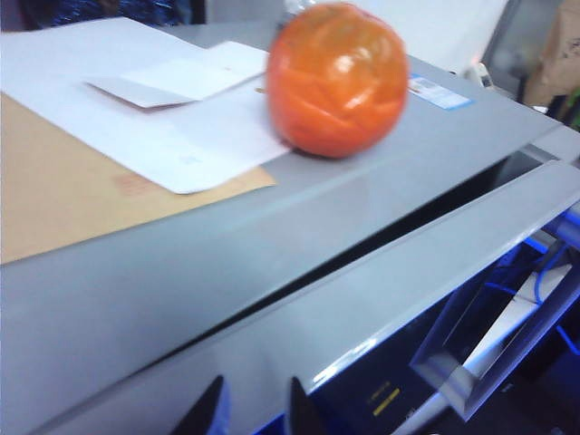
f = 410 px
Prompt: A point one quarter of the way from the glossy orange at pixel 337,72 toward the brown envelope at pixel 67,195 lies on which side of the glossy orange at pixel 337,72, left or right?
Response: left

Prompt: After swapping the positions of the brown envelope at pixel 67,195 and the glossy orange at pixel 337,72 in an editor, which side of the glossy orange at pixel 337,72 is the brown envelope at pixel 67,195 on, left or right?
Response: right

